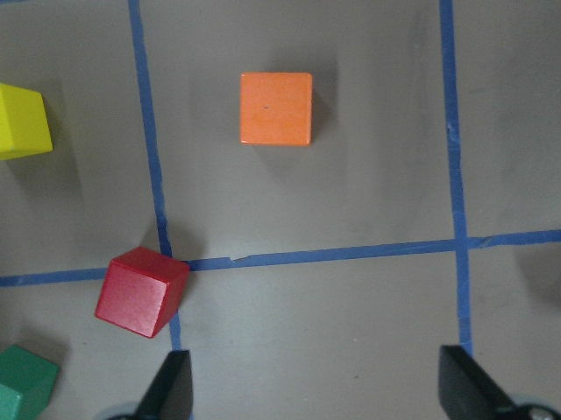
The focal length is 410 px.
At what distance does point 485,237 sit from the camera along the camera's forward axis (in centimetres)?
32.8

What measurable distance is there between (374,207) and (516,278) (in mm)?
129

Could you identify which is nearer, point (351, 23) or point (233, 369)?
point (351, 23)

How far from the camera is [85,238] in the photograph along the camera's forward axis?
355 millimetres

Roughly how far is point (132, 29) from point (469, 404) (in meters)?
0.341

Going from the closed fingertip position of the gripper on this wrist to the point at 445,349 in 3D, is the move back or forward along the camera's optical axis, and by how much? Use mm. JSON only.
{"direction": "back", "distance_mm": 20}

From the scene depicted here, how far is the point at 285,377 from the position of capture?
0.356 m

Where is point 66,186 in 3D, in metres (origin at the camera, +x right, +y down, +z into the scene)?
(-0.186, -0.020, 0.350)

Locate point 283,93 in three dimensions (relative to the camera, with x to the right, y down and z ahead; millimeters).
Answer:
(1, -80, 278)

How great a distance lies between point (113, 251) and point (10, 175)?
0.111 metres

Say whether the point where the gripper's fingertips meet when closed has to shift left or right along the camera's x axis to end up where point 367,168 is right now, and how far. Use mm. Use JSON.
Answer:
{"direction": "right", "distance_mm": 57}

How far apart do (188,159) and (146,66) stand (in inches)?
3.25

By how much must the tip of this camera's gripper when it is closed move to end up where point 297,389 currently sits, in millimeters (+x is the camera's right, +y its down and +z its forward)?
(2, 100, 196)

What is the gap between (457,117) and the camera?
0.319 metres

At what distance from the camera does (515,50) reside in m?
0.309

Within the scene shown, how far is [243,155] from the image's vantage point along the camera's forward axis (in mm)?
335

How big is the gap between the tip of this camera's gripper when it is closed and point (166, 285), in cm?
17.3

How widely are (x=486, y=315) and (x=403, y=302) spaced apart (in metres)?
0.068

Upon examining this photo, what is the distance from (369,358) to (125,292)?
0.207 metres

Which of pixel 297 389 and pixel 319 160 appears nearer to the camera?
pixel 319 160

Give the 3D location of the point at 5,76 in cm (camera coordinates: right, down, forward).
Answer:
(-23.3, -11.3, 34.1)

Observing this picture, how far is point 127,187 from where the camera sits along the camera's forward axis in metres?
0.346

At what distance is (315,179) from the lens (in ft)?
1.092

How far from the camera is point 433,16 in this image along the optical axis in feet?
1.018
